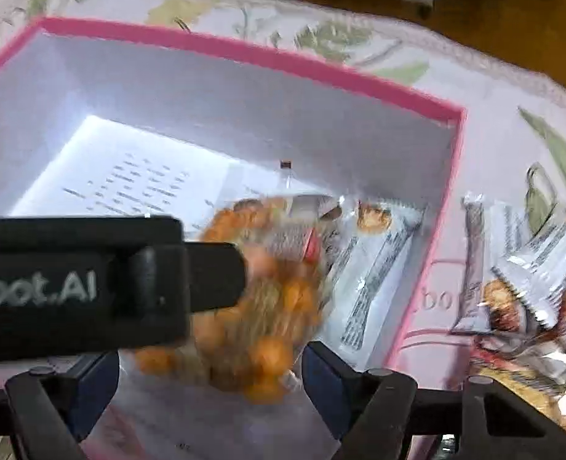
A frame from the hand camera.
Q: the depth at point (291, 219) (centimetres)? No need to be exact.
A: 25
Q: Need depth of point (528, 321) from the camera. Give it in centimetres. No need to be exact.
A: 23
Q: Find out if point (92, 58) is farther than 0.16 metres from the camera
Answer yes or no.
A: Yes
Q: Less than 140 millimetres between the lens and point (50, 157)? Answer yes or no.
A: No
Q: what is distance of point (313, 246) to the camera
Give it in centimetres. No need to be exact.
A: 25
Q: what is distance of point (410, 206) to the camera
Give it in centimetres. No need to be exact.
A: 28
